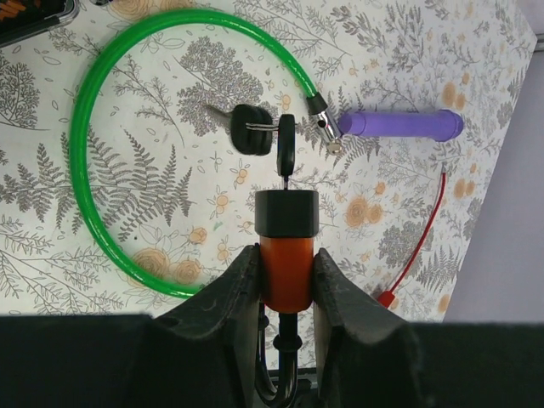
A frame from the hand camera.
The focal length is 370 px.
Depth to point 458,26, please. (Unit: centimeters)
56.3 cm

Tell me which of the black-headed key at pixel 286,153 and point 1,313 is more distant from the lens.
point 1,313

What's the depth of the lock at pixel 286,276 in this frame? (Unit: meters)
0.127 m

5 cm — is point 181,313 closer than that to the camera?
nope

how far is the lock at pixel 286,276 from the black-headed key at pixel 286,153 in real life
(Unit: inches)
1.8 in

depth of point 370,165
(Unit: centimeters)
50.9 cm

